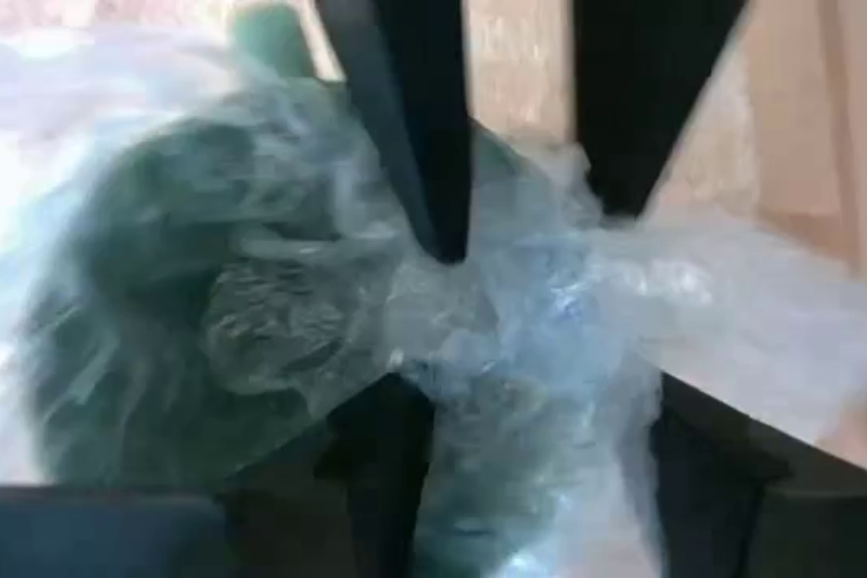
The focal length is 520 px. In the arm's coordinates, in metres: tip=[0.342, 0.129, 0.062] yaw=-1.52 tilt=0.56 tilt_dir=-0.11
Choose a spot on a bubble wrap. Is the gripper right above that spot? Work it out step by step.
Bubble wrap: pixel (546, 386)
Going straight down, the gripper lands at: (529, 379)
Offset right in the image ≈ -0.001 m
Offset up in the image ≈ -0.001 m
Image right, in the arm's axes = (cos(yaw), sin(yaw)) = (cos(-1.52), sin(-1.52)) = (0.051, -0.999)
Image up, in the arm's axes = (-sin(yaw), cos(yaw)) = (0.999, 0.051)
Move = offset right × image right + offset up × image up = -0.001 × (0.051, -0.999) + (-0.001) × (0.999, 0.051) = (-0.001, 0.001) m
New position = tip + move = (0.342, 0.129) + (-0.001, 0.001) = (0.341, 0.130) m
Length of the move = √((-0.001)² + 0.001²) = 0.001 m
Lined up (within 0.02 m)? 0.001 < 0.02, so yes
